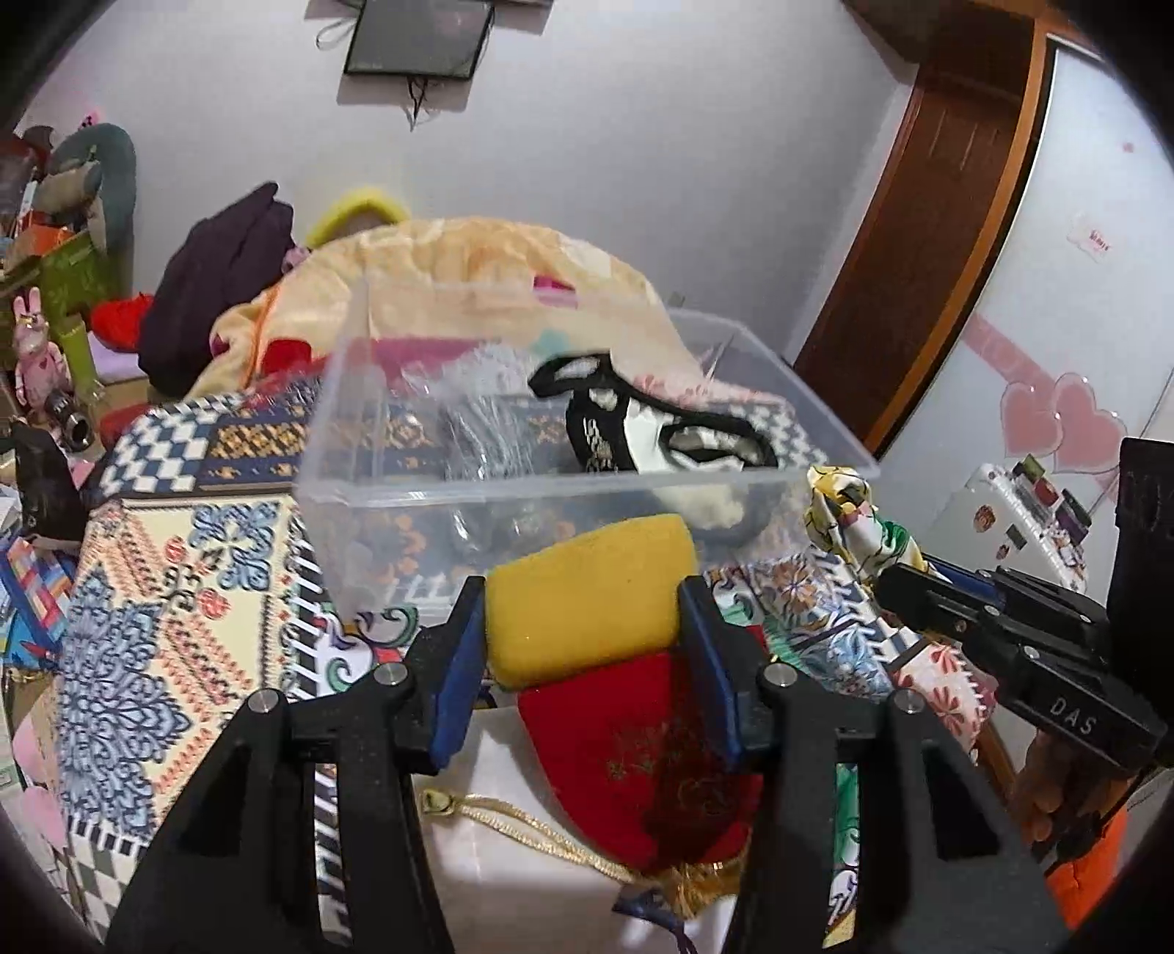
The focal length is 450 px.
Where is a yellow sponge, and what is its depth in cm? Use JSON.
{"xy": [588, 601], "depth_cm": 11.3}
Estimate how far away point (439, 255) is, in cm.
66.4
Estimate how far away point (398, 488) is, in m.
0.12
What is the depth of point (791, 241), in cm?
179.5
